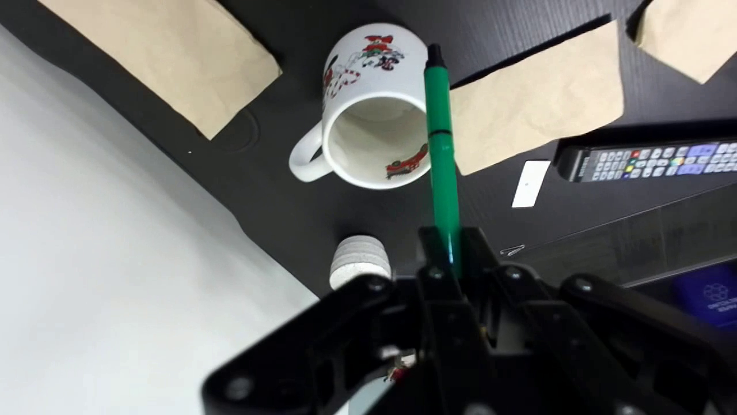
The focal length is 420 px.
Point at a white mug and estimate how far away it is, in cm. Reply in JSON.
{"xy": [369, 134], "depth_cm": 37.6}
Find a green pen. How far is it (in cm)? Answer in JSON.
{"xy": [436, 71], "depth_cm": 18.7}
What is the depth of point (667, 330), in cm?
10.0
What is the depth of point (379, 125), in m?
0.38
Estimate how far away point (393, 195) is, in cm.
50.7
